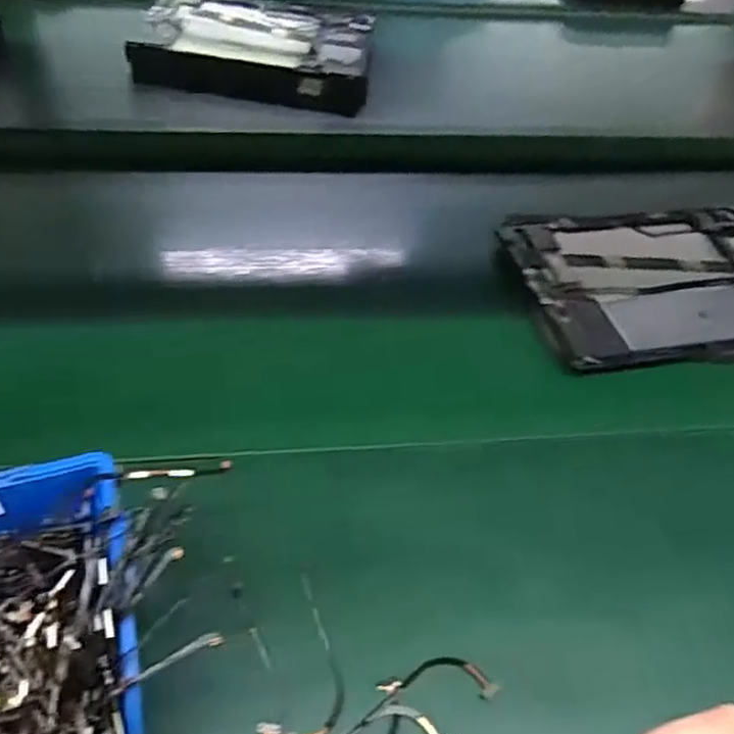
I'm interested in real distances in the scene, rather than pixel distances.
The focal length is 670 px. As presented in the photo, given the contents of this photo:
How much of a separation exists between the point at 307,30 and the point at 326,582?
1.866ft

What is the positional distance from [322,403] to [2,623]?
285 millimetres

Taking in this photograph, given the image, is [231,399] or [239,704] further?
[231,399]

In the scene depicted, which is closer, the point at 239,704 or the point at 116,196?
the point at 239,704

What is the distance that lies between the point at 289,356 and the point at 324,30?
0.38 metres

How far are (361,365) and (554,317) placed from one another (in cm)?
15.1

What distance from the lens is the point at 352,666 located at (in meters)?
0.33

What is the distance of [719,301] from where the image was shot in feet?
1.67

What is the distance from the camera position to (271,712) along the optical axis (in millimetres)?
308

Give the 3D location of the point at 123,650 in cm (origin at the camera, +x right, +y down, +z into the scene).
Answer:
(-9.5, 11.0, 26.1)

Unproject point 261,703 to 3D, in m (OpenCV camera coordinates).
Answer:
(-0.048, 0.153, 0.309)

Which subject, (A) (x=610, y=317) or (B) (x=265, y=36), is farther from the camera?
(B) (x=265, y=36)

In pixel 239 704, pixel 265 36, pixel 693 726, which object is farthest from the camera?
pixel 265 36

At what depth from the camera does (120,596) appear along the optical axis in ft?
0.88

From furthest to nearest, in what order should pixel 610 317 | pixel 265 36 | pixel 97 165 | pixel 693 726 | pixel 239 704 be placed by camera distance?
pixel 97 165
pixel 265 36
pixel 610 317
pixel 239 704
pixel 693 726

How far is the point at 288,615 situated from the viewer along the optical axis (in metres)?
0.34

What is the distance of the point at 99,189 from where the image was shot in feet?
2.75

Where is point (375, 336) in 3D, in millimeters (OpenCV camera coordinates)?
(6, -25, 535)

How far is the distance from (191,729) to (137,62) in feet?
1.94

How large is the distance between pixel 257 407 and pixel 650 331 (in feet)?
0.97

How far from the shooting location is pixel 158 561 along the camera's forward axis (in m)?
0.27

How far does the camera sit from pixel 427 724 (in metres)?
0.31

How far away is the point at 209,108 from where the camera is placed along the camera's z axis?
703mm
